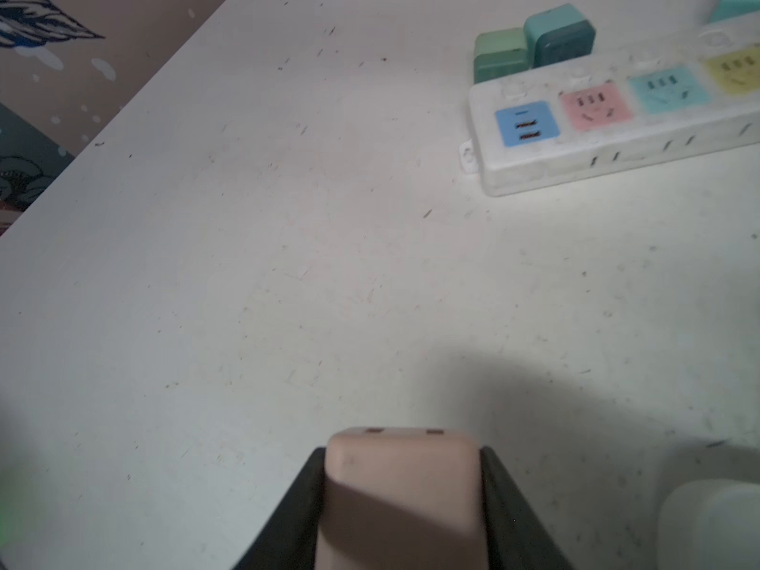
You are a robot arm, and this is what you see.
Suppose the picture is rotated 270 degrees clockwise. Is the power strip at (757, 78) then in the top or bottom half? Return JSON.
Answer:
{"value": "top"}
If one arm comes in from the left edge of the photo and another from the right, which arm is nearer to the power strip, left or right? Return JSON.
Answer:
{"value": "right"}
